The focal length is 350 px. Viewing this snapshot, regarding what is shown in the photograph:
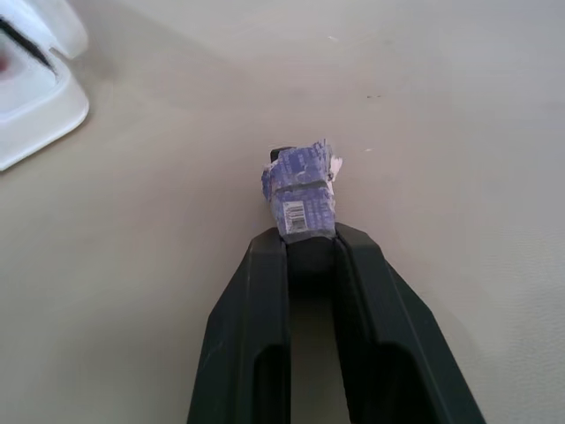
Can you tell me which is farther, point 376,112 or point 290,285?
point 376,112

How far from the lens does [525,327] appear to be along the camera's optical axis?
0.088 metres

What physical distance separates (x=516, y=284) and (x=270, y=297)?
0.243 feet

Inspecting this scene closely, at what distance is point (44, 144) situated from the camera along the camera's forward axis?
0.122 m

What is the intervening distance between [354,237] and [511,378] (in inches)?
1.97

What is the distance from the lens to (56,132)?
12.3 cm

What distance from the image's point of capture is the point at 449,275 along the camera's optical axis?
9.6cm

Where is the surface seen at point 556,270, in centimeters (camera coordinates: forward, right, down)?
(9.6, 7.9, 1.7)

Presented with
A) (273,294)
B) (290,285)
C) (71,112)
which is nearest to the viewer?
(273,294)

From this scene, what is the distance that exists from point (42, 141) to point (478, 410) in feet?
0.470

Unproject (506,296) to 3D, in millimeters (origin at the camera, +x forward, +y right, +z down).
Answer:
(93, 62, 23)

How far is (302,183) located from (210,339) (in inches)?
1.81

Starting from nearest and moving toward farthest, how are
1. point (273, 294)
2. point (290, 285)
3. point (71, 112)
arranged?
point (273, 294) → point (290, 285) → point (71, 112)

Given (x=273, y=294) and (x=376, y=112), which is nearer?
(x=273, y=294)

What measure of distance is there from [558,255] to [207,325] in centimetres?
10.1

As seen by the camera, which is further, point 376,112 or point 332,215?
point 376,112

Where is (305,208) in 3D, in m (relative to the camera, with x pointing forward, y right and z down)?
(0.086, 0.007, -0.001)

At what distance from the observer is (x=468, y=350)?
0.278 feet

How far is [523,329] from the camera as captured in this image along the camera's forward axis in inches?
3.43

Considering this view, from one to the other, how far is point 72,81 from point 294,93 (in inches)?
3.22

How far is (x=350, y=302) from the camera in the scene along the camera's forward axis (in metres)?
0.069

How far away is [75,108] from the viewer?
12.4 cm

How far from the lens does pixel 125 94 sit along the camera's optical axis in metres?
0.141
